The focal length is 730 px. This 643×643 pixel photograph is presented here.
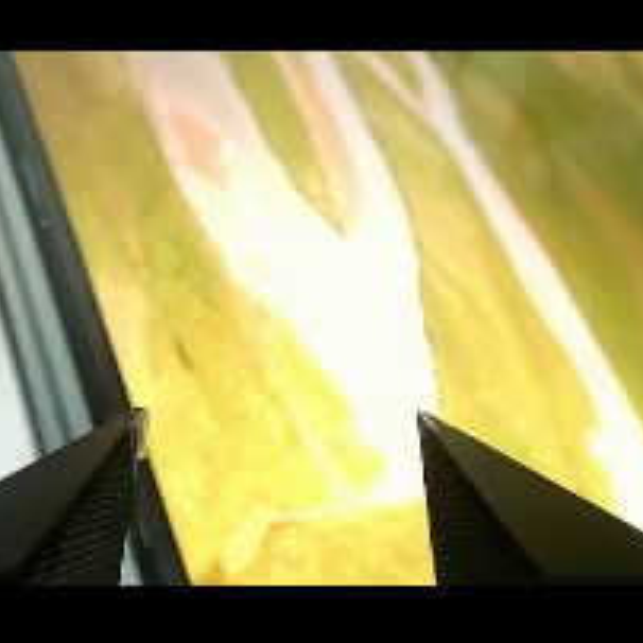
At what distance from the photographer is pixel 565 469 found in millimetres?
474

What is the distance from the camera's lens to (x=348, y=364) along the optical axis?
515 millimetres

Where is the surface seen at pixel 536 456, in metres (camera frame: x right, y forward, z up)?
(0.139, 0.479, -0.088)

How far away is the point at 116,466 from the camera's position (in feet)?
0.446

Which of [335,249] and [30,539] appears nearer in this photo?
[30,539]

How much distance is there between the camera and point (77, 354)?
538mm

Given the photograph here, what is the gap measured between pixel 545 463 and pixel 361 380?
0.131 m

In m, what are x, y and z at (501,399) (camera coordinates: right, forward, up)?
(0.121, 0.497, -0.053)

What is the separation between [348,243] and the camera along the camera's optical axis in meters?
0.561

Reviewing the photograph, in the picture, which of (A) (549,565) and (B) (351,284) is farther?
(B) (351,284)

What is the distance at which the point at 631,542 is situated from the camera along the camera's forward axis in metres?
0.103

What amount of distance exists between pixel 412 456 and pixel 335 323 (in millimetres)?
112

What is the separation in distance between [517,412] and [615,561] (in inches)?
15.98

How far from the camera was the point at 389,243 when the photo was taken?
559mm

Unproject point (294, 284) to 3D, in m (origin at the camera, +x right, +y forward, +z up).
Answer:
(-0.020, 0.547, 0.027)

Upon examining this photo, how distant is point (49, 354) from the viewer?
1.773 ft

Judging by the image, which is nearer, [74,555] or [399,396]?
[74,555]

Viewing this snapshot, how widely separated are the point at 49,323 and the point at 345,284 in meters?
0.229

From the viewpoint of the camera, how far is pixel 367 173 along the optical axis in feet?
1.939

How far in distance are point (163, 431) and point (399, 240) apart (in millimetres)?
225
